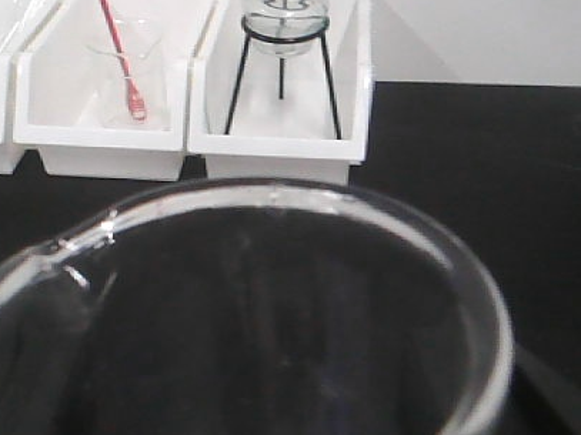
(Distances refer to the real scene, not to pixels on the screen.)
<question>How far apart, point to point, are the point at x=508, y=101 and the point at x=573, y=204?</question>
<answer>~17.4 centimeters.</answer>
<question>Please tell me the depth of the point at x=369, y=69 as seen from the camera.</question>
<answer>~59.8 centimeters.</answer>
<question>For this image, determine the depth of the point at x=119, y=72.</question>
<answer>~71.6 centimeters.</answer>
